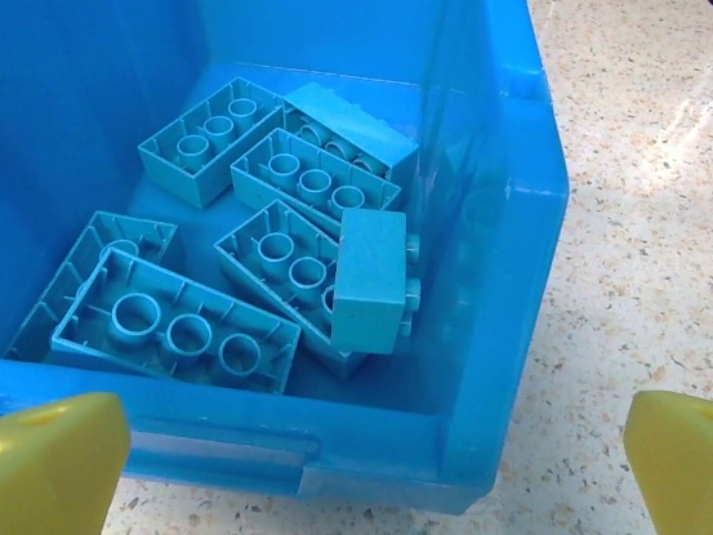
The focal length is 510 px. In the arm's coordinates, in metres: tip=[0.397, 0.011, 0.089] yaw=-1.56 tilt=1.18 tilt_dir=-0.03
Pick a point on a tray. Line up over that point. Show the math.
Tray: at (520, 173)
Where the gripper would land: (364, 457)
Error right in the image ≈ 0.022 m
Error up in the image ≈ 0.031 m
Image right, in the arm's axes = (cos(yaw), sin(yaw)) = (cos(-1.56), sin(-1.56)) = (0.011, -1.000)
Image up, in the arm's axes = (-sin(yaw), cos(yaw)) = (1.000, 0.011)
Move = error right × image right + error up × image up = 0.022 × (0.011, -1.000) + 0.031 × (1.000, 0.011) = (0.031, -0.022) m
New position = tip + move = (0.397, 0.011) + (0.031, -0.022) = (0.428, -0.011) m
Length of the move = √(0.031² + (-0.022)²) = 0.038 m
Already lined up (within 0.02 m)? 0.038 ≥ 0.02, so no
